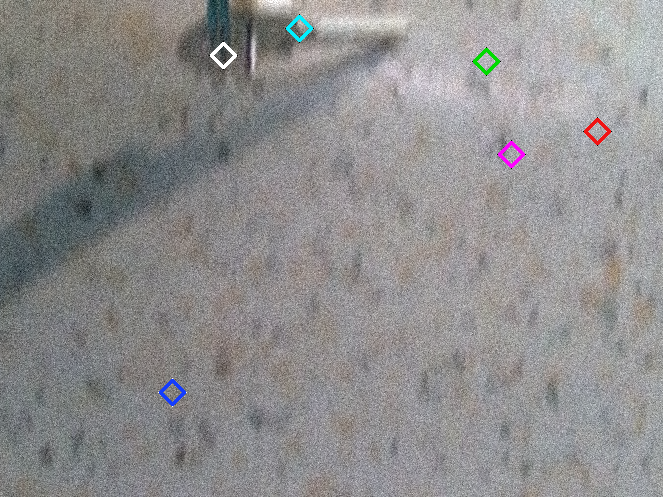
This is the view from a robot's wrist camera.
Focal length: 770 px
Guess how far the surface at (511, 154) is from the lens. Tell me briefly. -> It's roughly 122 mm from the lens.
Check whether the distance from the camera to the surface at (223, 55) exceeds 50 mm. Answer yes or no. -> yes
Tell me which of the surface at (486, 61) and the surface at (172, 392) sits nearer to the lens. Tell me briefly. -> The surface at (172, 392).
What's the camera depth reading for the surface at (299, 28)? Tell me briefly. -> The camera is 113 mm from the surface at (299, 28).
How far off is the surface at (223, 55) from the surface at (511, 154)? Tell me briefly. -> Close to 48 mm.
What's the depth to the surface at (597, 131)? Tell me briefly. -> Around 127 mm.
